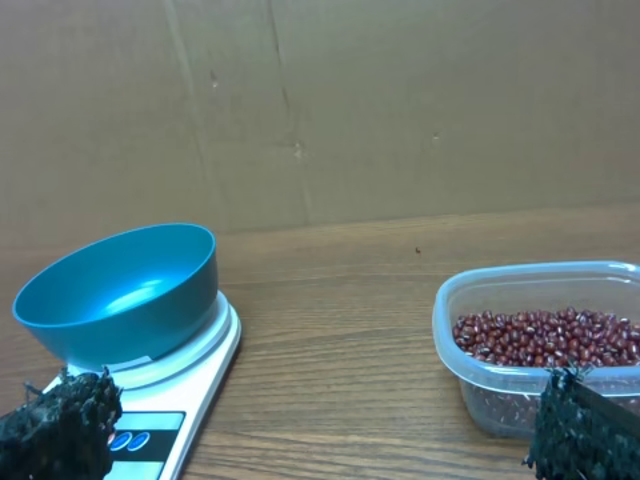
Is the spot at (244, 124) less than 20 inches from the camera? (yes/no)
No
i need the depth for the spot at (407, 366)
A rough figure will do.
Approximately 14 inches
distance from camera to the spot at (484, 292)? A rough figure will do.
Approximately 13 inches
Along the viewing direction, how far away is the spot at (599, 76)? A rough figure will do.
Approximately 20 inches
Along the viewing direction, how far away is the spot at (567, 282)? A rough figure will do.
Approximately 13 inches
Between the spot at (468, 282) and the spot at (419, 143), what's closest to the camera?
The spot at (468, 282)
